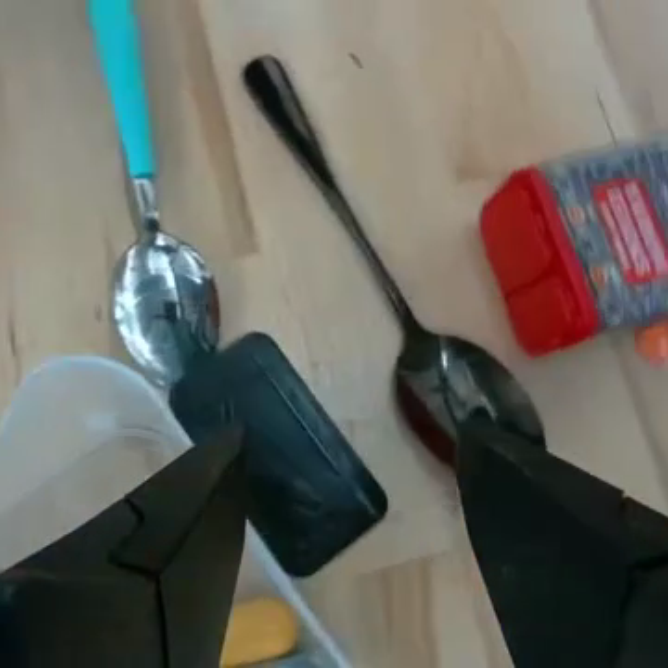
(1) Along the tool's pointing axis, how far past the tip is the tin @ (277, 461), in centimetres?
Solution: That'd be 2.9 cm.
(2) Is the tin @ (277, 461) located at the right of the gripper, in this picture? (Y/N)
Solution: N
